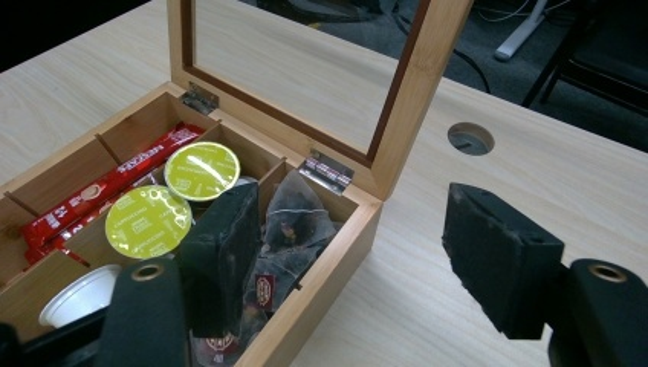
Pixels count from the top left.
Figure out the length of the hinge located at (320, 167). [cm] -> 3.9
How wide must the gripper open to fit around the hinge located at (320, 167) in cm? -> 2.0
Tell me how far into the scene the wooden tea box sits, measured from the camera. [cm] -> 25.0
